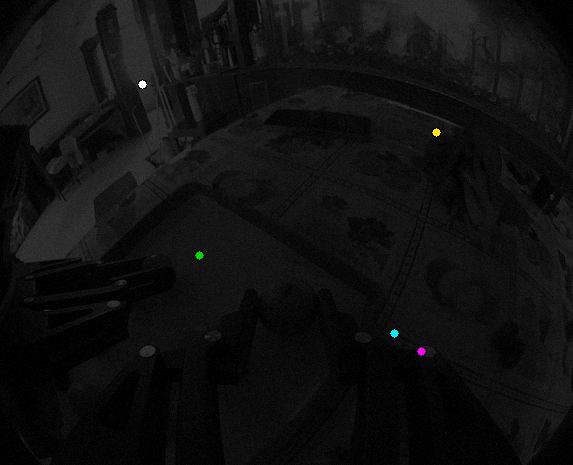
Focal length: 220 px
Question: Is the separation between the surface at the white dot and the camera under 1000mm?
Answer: no

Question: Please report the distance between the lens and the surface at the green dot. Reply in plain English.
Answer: The surface at the green dot sits about 177mm away.

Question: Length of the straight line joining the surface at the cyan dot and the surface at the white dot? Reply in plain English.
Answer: 4568mm

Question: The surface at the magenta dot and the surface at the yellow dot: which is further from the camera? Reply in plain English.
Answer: the surface at the yellow dot

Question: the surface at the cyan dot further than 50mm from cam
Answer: yes

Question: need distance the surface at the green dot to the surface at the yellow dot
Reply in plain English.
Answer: 407mm or so.

